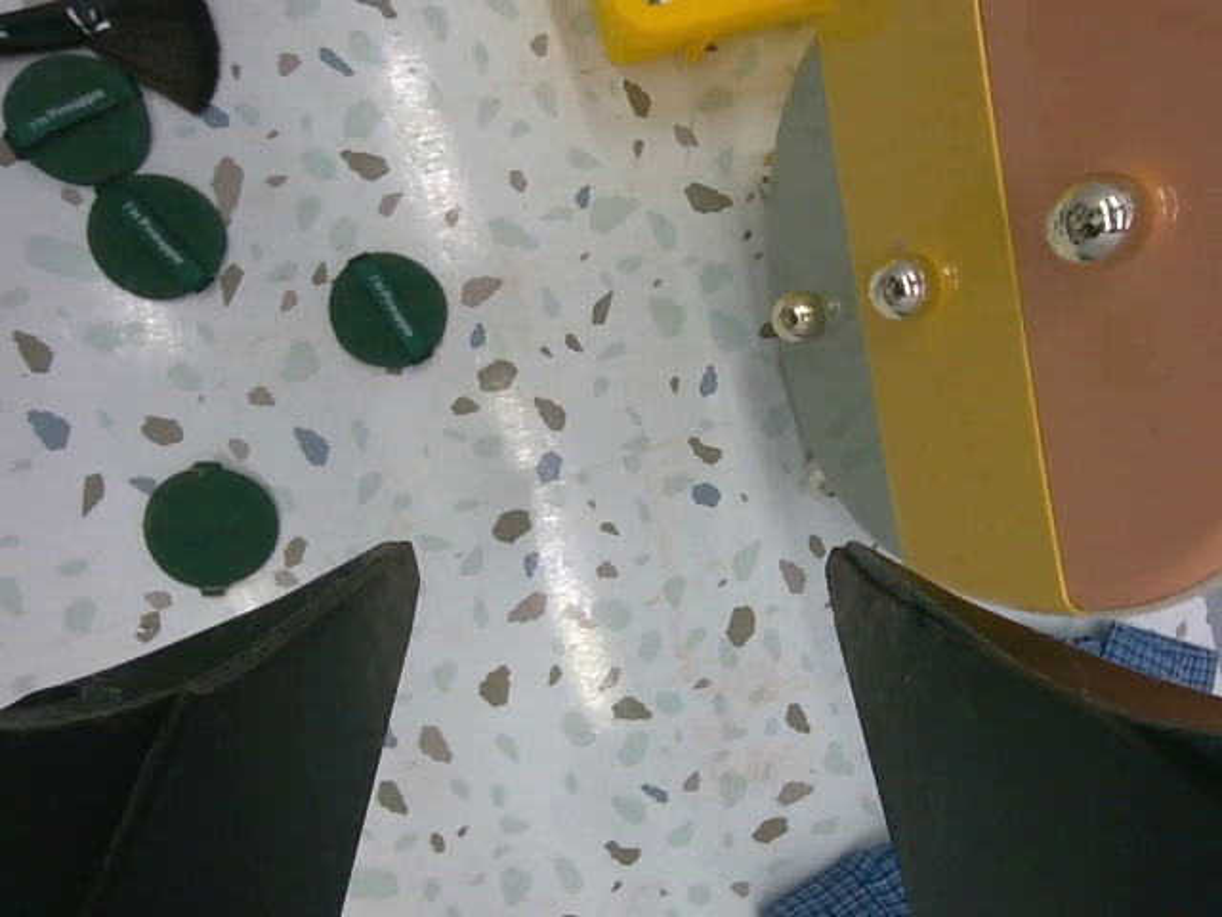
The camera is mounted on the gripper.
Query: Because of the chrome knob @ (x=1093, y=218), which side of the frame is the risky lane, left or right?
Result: right
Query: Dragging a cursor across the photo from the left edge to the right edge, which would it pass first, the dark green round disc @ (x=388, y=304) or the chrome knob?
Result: the dark green round disc
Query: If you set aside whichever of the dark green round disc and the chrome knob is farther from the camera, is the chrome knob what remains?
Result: yes
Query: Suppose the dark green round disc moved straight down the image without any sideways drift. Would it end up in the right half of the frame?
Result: no
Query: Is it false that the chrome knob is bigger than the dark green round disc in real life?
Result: yes
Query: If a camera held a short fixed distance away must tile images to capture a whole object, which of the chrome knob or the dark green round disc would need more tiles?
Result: the dark green round disc
